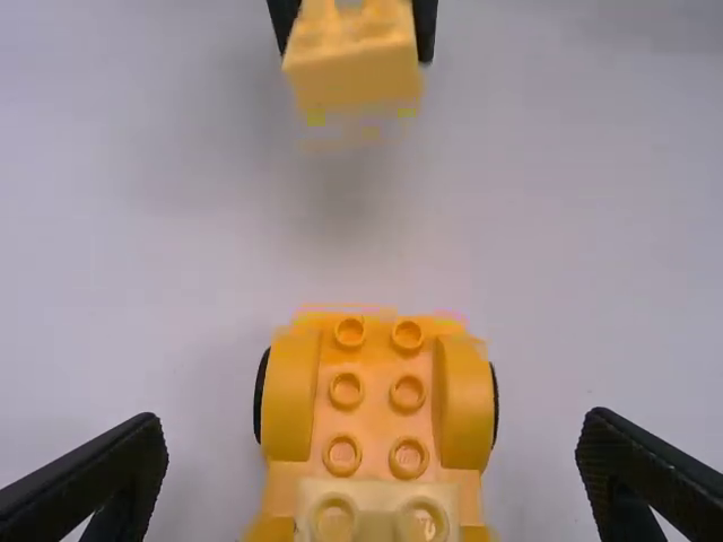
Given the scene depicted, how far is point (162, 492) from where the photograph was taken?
0.120 m

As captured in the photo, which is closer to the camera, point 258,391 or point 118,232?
point 258,391

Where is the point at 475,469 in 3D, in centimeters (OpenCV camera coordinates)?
(2.5, 4.7, 10.7)

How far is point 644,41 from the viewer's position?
269mm

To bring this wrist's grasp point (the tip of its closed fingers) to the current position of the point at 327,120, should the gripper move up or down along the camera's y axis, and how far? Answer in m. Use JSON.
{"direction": "up", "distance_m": 0.075}

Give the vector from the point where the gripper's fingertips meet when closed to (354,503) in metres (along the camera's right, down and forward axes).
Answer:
(-0.004, 0.012, -0.006)

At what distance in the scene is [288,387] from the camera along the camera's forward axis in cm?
10.8

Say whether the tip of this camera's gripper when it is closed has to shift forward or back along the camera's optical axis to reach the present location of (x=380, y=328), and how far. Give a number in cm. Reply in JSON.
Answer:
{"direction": "forward", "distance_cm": 3.4}

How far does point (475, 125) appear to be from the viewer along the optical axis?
0.706ft

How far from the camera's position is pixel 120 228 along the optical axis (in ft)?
0.561

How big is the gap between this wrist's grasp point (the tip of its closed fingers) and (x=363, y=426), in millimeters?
17

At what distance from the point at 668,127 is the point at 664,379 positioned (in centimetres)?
14.5

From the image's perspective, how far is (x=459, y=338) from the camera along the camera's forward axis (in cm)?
12.4

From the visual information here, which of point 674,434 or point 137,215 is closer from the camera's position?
point 674,434

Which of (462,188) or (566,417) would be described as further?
(462,188)

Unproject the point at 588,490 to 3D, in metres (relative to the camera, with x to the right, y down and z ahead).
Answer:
(0.046, 0.045, 0.092)

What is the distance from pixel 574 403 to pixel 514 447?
0.026 meters

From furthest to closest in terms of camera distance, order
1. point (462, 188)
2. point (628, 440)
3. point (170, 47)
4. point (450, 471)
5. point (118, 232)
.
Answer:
point (170, 47)
point (462, 188)
point (118, 232)
point (450, 471)
point (628, 440)

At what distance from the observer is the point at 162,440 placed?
0.095 m

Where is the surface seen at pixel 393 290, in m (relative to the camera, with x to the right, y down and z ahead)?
(0.008, 0.006, 0.160)

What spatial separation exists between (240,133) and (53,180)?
80mm

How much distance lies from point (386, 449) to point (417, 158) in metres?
0.134

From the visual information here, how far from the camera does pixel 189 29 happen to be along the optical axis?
10.03 inches

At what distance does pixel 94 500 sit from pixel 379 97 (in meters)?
0.102

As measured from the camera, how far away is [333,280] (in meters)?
0.161

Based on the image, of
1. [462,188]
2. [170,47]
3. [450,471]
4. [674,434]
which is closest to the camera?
[450,471]

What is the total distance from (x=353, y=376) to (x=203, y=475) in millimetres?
52
